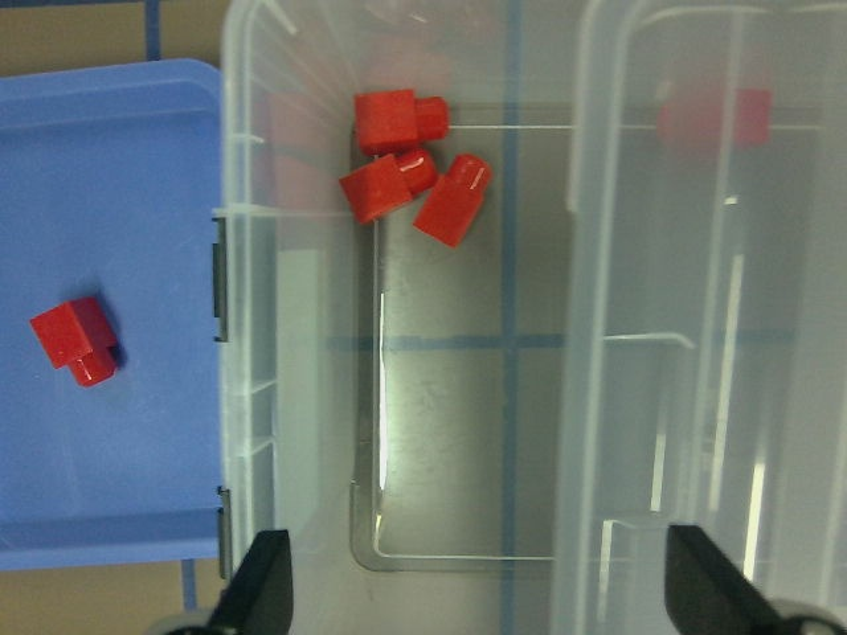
Ignoring sideways offset, the red block at (74, 334) is ahead of the fingertips along the approach axis by 247 mm.
The red block at (74, 334) lies to the gripper's left.
To point right at the red block at (74, 334), the image-frame shift for the gripper is up.
